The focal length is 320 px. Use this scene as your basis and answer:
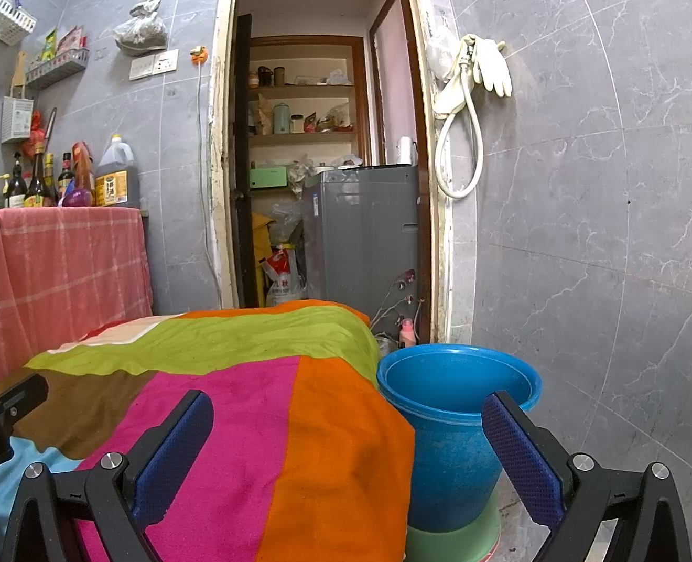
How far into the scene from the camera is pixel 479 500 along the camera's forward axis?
0.405 metres

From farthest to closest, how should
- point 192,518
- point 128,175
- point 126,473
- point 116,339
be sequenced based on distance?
point 128,175, point 116,339, point 192,518, point 126,473

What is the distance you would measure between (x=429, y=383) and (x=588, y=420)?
43.4 centimetres

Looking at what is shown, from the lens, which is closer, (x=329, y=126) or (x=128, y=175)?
(x=128, y=175)

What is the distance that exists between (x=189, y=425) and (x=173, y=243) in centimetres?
92.7

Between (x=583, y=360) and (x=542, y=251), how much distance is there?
301 mm

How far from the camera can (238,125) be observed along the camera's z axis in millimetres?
1616

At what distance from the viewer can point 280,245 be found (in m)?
1.980

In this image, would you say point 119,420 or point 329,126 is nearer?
point 119,420

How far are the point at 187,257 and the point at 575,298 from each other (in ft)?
3.484

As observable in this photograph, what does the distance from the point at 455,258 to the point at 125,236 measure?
3.304 ft

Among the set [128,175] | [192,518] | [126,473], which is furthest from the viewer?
[128,175]

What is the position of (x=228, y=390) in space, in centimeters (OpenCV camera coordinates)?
(-11.4, 10.5, 28.5)

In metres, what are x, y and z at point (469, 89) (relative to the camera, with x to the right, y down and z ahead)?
(0.384, -0.602, 0.826)

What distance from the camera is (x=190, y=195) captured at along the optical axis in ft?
2.822

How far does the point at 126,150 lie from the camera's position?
740mm

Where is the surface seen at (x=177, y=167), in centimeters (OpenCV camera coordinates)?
(-50.4, -34.8, 83.3)

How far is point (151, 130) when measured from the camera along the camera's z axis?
78.7 centimetres

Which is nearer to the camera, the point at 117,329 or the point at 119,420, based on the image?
the point at 119,420

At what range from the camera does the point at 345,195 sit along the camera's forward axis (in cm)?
132.6

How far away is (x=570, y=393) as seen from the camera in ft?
2.044

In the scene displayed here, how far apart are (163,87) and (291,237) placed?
49.72 inches

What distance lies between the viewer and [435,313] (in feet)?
3.676
